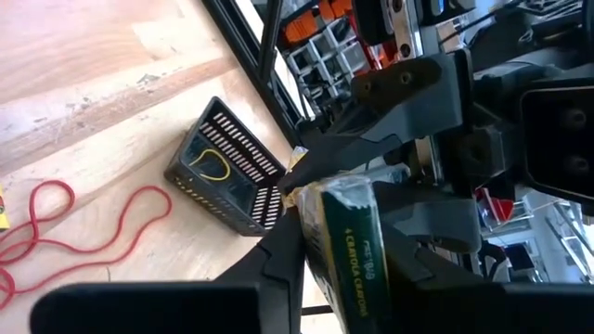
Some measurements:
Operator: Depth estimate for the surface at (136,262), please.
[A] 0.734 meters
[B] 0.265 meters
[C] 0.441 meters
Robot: B
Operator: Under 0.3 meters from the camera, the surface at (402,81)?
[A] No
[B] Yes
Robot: B
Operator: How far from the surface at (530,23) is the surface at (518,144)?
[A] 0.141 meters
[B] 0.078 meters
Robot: A
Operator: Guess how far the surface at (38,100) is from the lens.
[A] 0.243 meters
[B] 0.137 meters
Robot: A
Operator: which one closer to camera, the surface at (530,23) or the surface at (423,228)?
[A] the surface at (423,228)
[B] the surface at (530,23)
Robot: A
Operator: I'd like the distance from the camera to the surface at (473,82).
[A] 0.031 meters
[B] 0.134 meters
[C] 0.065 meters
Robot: B
